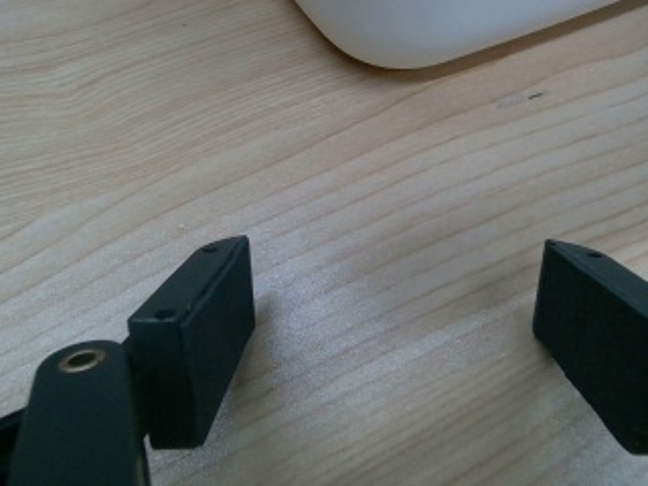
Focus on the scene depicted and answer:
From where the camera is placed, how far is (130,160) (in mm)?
134

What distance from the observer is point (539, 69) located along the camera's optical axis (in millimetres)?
146

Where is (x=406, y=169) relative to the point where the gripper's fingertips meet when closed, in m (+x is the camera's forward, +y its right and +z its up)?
(0.016, 0.007, 0.029)

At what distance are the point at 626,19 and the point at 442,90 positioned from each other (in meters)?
0.083

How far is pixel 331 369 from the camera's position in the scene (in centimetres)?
10.2

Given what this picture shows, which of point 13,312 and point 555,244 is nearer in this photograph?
point 555,244

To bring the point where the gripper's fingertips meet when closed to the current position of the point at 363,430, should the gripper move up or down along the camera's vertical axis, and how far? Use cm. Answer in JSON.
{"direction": "down", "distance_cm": 3.3}

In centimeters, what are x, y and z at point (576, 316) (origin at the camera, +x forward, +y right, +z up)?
(7.4, 4.4, -1.3)

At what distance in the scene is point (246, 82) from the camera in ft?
0.488

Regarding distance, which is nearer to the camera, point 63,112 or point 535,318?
point 535,318

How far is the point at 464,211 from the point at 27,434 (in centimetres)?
10.4

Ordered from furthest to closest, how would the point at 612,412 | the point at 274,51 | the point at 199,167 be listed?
the point at 274,51 > the point at 199,167 > the point at 612,412

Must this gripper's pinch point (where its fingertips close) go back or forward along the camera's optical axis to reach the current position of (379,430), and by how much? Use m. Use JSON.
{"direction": "back", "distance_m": 0.018}

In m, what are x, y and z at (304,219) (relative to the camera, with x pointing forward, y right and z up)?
(0.122, -0.005, 0.006)

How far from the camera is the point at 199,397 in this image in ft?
0.236

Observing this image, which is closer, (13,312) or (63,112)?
(13,312)

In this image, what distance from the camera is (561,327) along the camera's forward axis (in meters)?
0.080

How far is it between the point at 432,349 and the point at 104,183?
102 mm

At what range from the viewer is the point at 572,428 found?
0.303 feet

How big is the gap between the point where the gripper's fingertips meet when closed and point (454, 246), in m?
0.019

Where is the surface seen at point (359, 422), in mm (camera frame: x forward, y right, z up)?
(96, 8, -39)

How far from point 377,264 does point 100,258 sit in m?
0.073

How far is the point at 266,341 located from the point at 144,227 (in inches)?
1.88

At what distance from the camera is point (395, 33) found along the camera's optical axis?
5.09 inches

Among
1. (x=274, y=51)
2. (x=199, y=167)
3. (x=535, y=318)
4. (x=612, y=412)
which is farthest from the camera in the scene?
(x=274, y=51)

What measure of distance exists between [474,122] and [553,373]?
7.8 centimetres

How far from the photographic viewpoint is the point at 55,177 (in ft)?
0.435
